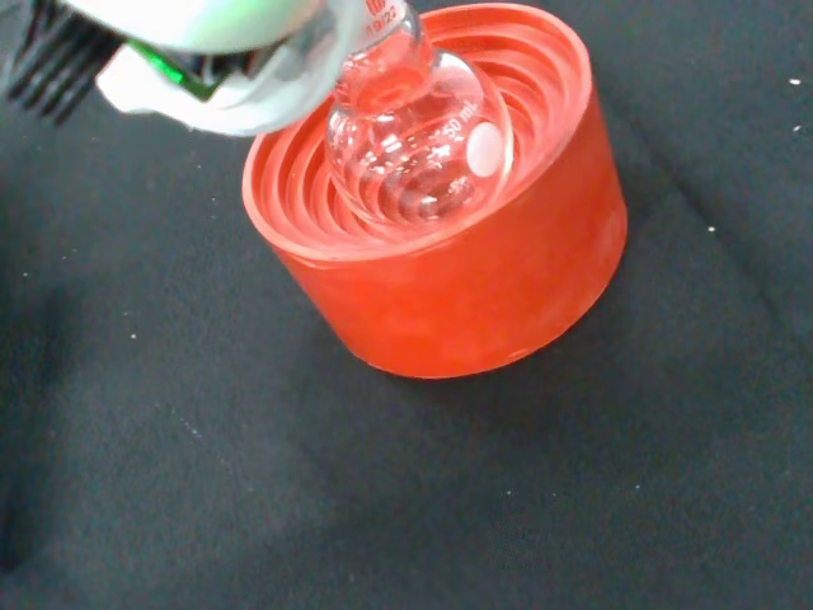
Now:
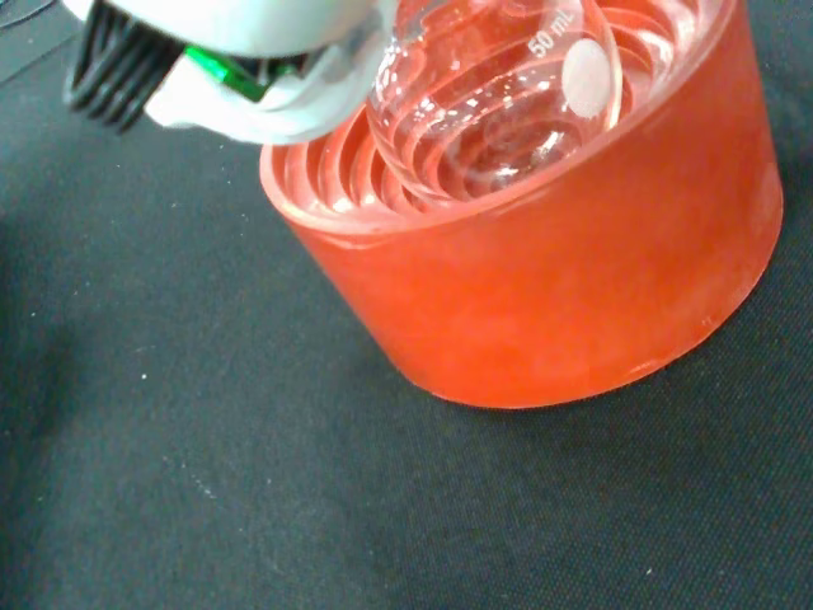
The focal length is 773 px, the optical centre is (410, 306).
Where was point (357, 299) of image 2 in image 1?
[316, 297]
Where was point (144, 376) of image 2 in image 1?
[133, 336]
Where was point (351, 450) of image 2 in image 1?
[306, 404]
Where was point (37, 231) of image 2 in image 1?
[20, 196]
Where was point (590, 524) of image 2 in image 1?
[473, 461]
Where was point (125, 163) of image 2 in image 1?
[99, 136]
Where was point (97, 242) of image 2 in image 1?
[79, 211]
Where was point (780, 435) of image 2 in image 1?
[601, 404]
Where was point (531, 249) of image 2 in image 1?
[440, 278]
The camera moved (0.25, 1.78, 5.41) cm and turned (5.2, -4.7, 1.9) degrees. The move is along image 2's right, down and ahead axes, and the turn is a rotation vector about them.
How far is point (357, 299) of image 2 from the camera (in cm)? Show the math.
In image 1: (316, 297)
Lens distortion: small
With the camera's turn undone = (316, 297) rotated by (-5.2, 4.7, -1.9) degrees = (381, 369)
Parallax in y = 369 - 299 = 70 px
Pixels from centre = 369 - 306 = 63 px
Depth = (focal length × move down - pixels from centre × move ahead) / parallax = (773 × 1.78 - 63 × 5.41) / 70 = (1375.94 - 340.83) / 70 = 1035.11 / 70 = 14.8 cm
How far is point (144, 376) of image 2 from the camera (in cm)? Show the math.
In image 1: (133, 336)
Lens distortion: small
With the camera's turn undone = (133, 336) rotated by (-5.2, 4.7, -1.9) degrees = (203, 413)
Parallax in x = 203 - 144 = 59 px
Pixels from centre = 203 - 410 = -207 px
Depth = (focal length × move right - pixels from centre × move ahead) / parallax = (773 × 0.25 - (-207) × 5.41) / 59 = (193.25 - (-1119.87)) / 59 = 1313.12 / 59 = 22.3 cm
